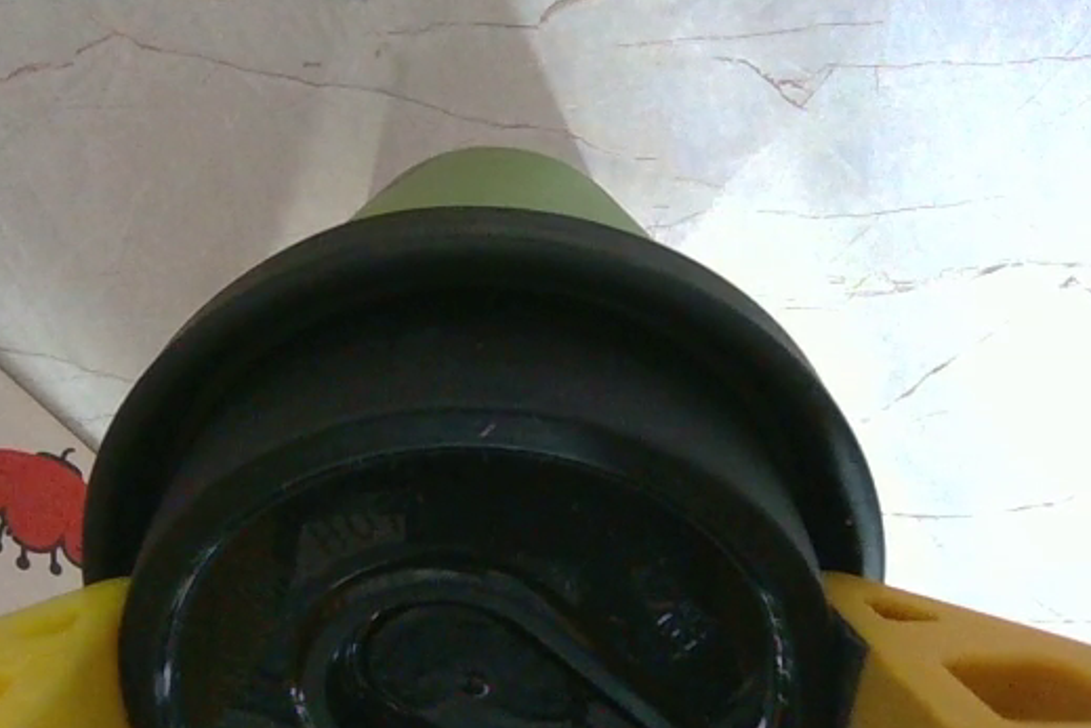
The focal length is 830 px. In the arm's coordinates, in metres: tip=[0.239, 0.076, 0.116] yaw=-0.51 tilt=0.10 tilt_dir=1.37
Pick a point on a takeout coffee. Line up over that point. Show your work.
Takeout coffee: pixel (482, 436)
Spot straight below the gripper: (474, 623)
Error right in the picture ≈ 0.002 m
Error up in the picture ≈ 0.032 m
Picture right, in the arm's axes = (cos(yaw), sin(yaw)) = (cos(-0.51), sin(-0.51)) = (0.873, -0.488)
Picture up, in the arm's axes = (-sin(yaw), cos(yaw)) = (0.488, 0.873)
Move = error right × picture right + error up × picture up = 0.002 × (0.873, -0.488) + 0.032 × (0.488, 0.873) = (0.017, 0.027) m
Goal = tip + move = (0.239, 0.076) + (0.017, 0.027) = (0.256, 0.103) m
Distance to move = √(0.017² + 0.027²) = 0.032 m
Lined up already (within 0.02 m)? 0.032 ≥ 0.02, so no
